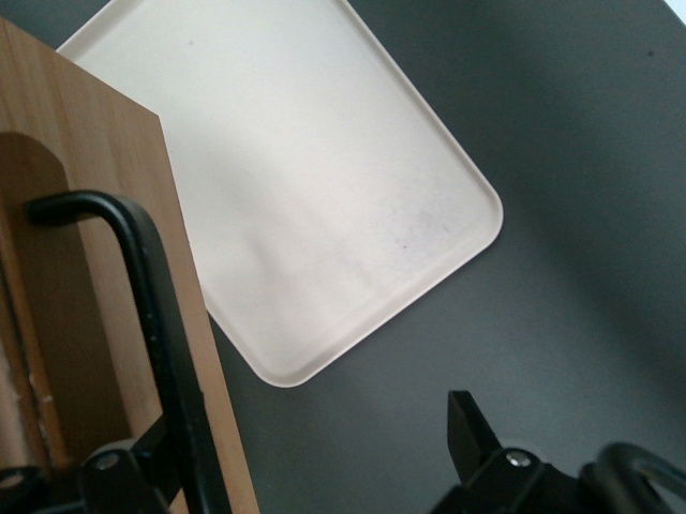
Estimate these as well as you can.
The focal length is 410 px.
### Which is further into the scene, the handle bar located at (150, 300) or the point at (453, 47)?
Probably the point at (453, 47).

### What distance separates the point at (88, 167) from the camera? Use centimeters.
It's roughly 15.2 cm from the lens.

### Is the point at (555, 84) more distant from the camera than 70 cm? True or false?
false

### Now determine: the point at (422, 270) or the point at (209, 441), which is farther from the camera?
The farther one is the point at (422, 270).

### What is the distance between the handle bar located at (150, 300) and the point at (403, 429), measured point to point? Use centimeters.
roughly 33.1 cm

